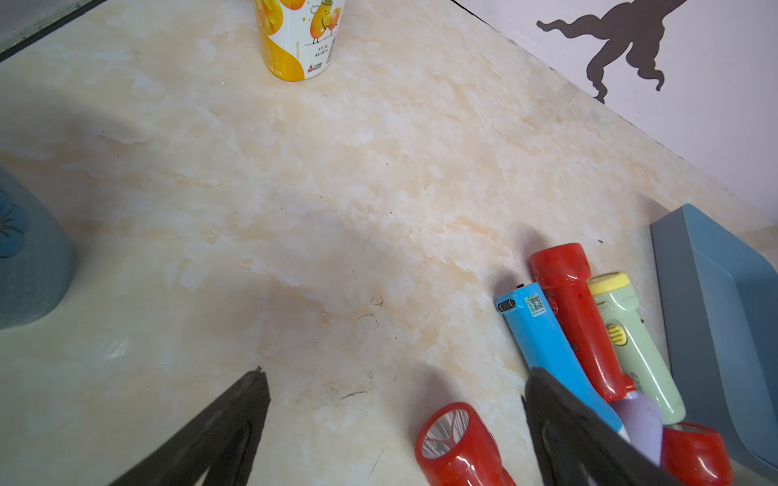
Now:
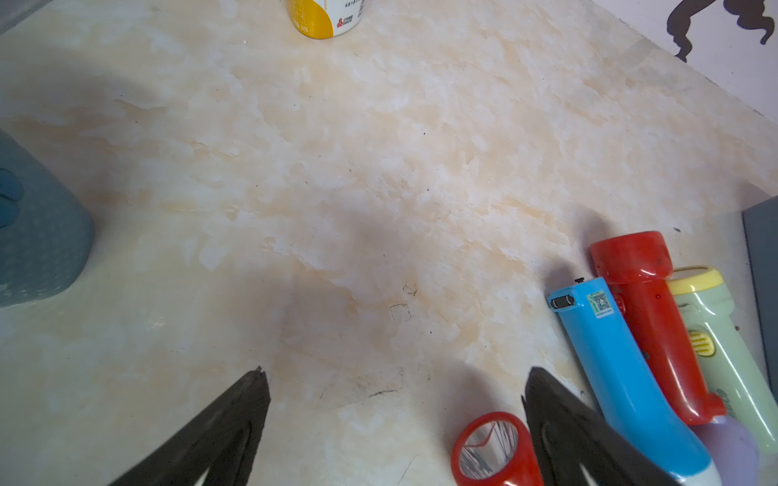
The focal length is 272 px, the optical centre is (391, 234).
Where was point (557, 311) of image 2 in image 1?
[503, 314]
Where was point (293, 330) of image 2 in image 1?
[271, 342]
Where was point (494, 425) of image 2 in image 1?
[450, 414]
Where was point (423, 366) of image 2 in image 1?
[389, 368]
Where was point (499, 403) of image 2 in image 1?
[457, 396]
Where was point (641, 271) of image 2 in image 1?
[567, 276]
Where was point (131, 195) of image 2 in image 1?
[113, 224]
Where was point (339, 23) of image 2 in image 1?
[310, 69]
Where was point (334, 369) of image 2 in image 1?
[309, 376]
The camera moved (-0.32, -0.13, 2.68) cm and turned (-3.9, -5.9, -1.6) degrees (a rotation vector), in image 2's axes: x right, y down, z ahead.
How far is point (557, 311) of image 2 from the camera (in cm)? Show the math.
Same point in image 1: (503, 314)
Lens distortion: small
Corrected for the turn = (503, 314) rotated by (3.9, 5.9, 1.6) degrees = (533, 301)
Shift in x = 533 - 557 = -24 px
Pixels from centre = 533 - 391 = 142 px
Depth = (focal length × move right - pixels from centre × move ahead) / shift = (272 × (-0.32) - 142 × 2.68) / (-24) = (-87.04 - 380.56) / (-24) = -467.6 / (-24) = 19.5 cm
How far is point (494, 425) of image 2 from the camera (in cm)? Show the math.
Same point in image 1: (450, 414)
Lens distortion: small, but non-square pixels can throw off triangulation
Depth ≈ 15.1 cm
